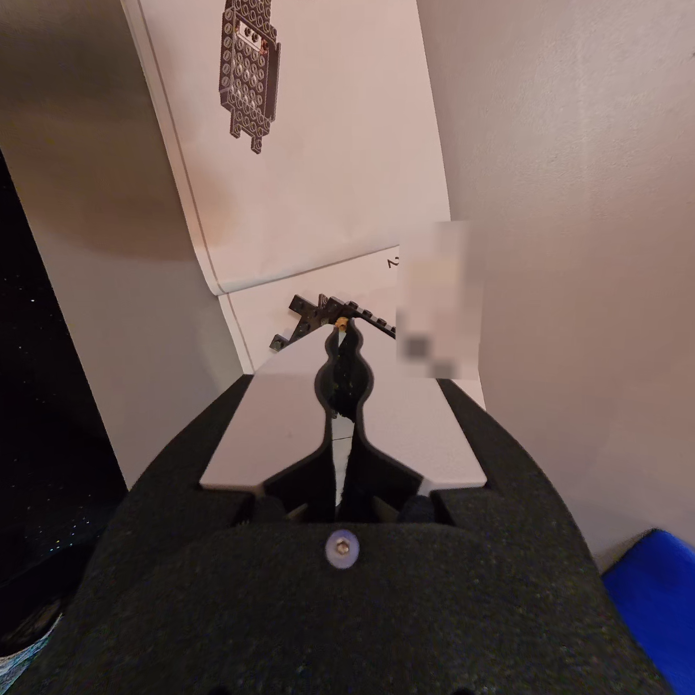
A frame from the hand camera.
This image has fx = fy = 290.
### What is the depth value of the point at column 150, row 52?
Somewhere near 14.4 cm.

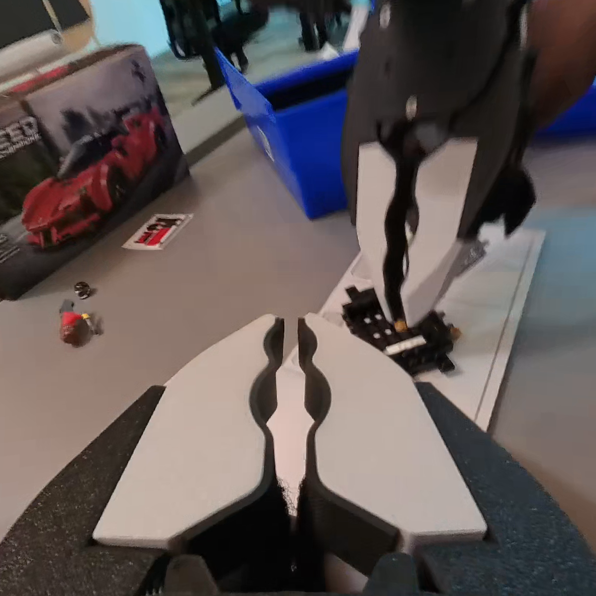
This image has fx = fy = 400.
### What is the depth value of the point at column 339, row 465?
Somewhere near 7.2 cm.

